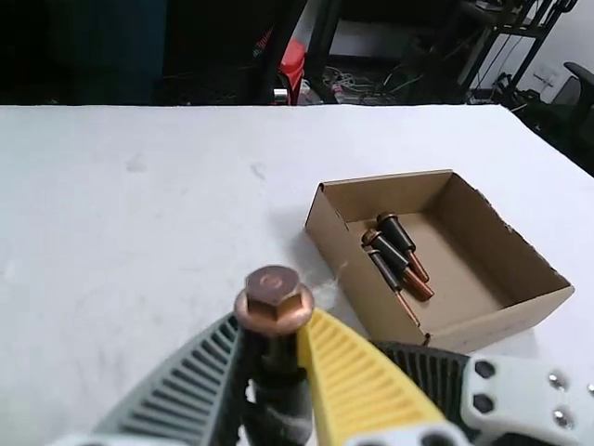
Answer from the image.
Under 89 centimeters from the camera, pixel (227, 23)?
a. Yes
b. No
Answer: a.
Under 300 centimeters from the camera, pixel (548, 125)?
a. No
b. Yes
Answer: b.
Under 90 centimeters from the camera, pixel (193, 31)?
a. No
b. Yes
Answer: b.
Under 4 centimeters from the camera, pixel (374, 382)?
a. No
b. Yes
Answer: a.
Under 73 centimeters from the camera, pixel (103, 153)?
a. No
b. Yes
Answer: b.
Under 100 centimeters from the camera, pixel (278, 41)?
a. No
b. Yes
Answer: b.
